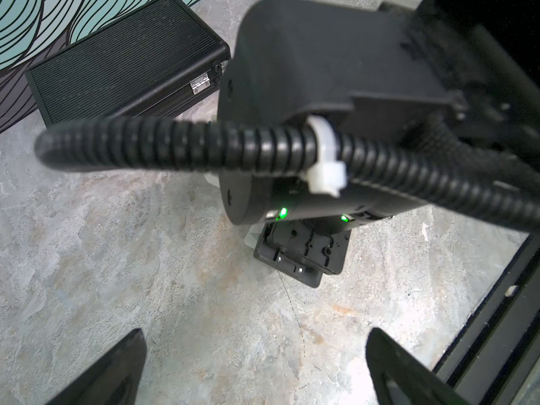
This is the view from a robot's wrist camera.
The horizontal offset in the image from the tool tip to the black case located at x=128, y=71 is 202 millimetres to the left.
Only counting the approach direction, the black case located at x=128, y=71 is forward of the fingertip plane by 350 millimetres.
